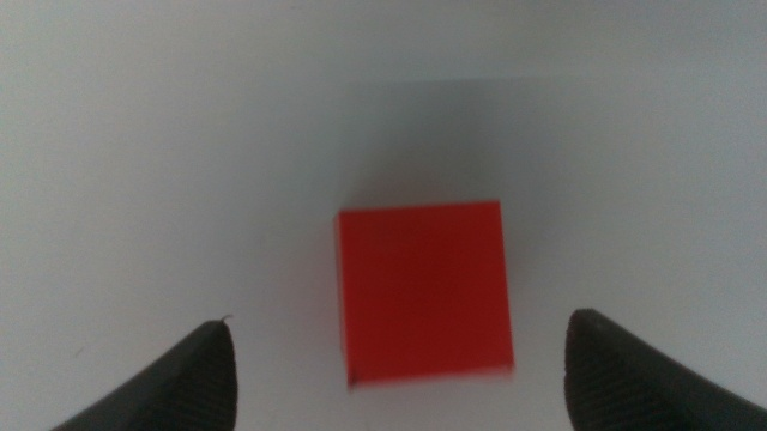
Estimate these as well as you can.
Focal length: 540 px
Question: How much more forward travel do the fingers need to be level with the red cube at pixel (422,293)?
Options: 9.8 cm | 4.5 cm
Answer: 4.5 cm

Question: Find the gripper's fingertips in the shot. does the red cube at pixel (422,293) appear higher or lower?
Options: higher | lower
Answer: higher

